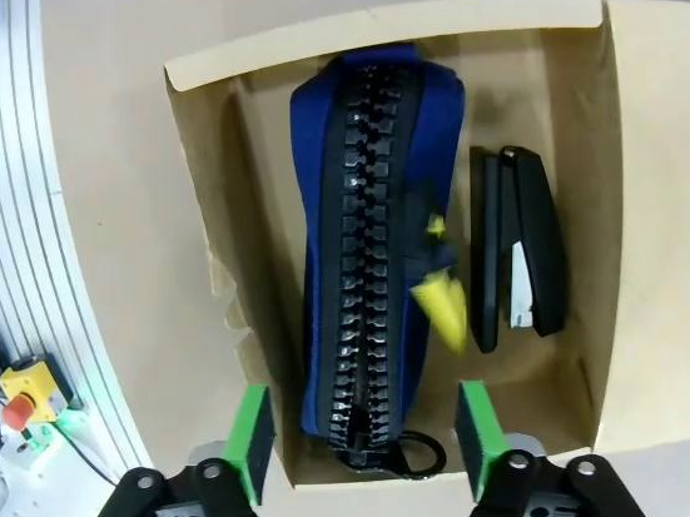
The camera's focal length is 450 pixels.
Q: Can you see whether pixel (258, 185) or pixel (638, 190) is farther from the camera?
A: Pixel (258, 185).
Q: Give the depth of pixel (346, 178) relative to the camera. In mm, please.
A: 166mm.
Q: Which is nearer in depth, pixel (237, 122) or pixel (169, 389)?
A: Pixel (237, 122).
Q: Could you check which is nearer to the camera, pixel (24, 152) or pixel (626, 512)?
A: Pixel (626, 512).
